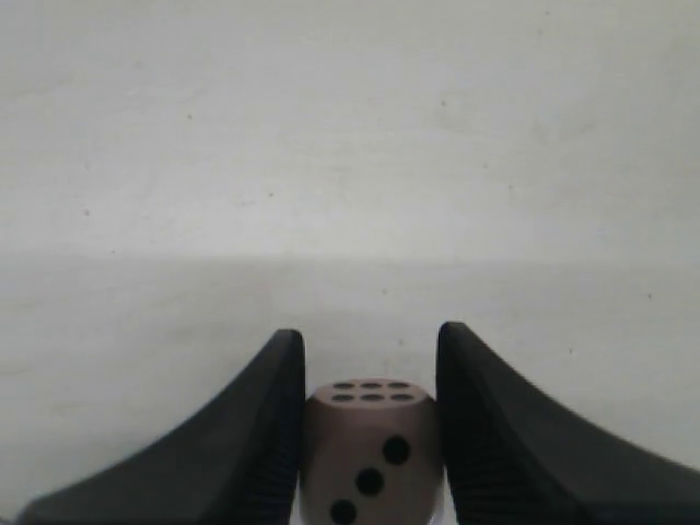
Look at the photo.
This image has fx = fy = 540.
pixel (490, 473) z-depth: 61 mm.
depth at pixel (266, 284): 193 mm.
Distance (pixel (538, 199), pixel (640, 53)): 79 mm.
pixel (538, 199) depth (from camera): 215 mm.
pixel (573, 427) depth from viewpoint: 76 mm.
